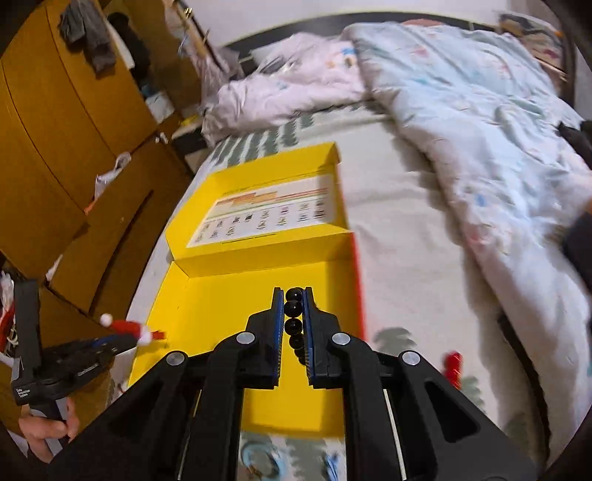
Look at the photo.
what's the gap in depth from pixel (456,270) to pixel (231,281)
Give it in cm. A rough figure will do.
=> 12
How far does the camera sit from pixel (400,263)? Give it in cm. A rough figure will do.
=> 30
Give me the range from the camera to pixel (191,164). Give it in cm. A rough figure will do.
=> 155
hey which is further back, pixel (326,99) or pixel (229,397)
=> pixel (326,99)
